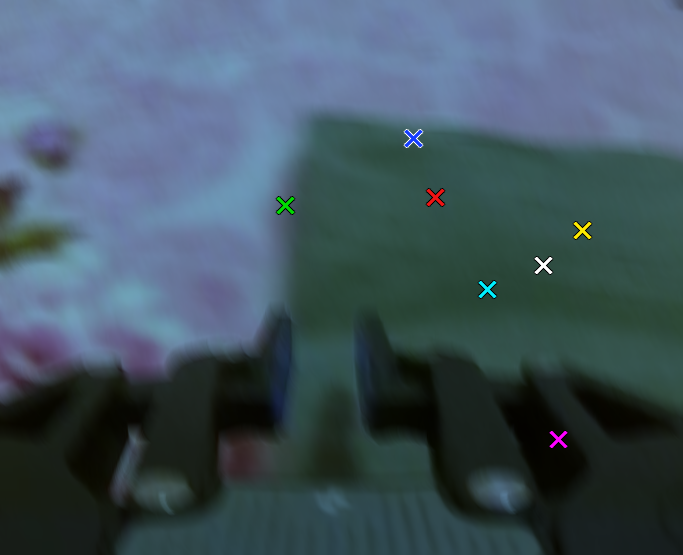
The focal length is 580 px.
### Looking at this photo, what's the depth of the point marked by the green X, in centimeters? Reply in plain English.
The distance from the camera to the point marked by the green X comes out to 27.6cm.

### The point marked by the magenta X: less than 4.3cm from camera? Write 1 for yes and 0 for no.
0

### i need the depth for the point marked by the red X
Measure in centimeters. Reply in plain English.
Relative to the camera, the point marked by the red X sits at a depth of 28.0cm.

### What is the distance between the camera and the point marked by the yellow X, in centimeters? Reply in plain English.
Measured from the camera, the point marked by the yellow X is 28.2cm away.

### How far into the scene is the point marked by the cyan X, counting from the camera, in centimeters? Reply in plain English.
Seen from the camera, the point marked by the cyan X lies at a depth of 24.7cm.

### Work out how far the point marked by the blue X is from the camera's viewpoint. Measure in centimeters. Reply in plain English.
The point marked by the blue X lies at roughly 30.7cm from the camera.

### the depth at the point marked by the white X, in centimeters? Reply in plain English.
In camera coordinates, the point marked by the white X has a depth of 26.2cm.

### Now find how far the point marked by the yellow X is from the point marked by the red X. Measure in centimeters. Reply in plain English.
The actual distance between the point marked by the red X and the point marked by the yellow X is close to 8.1cm.

